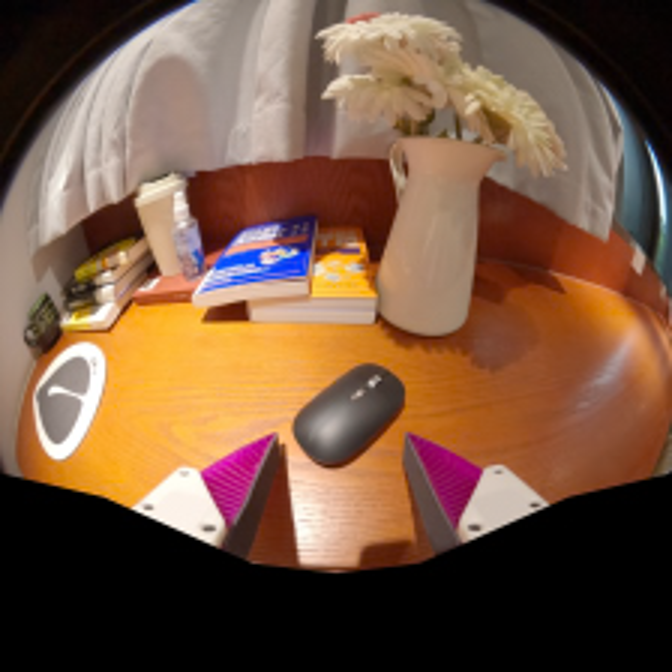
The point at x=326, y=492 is 0.0 cm above the table.
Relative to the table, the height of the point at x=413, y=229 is 11.7 cm.
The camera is 20.6 cm above the table.
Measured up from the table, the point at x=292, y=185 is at 12.4 cm.
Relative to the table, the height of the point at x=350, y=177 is 13.6 cm.
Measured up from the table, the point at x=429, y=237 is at 11.5 cm.
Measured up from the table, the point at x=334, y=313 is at 1.6 cm.
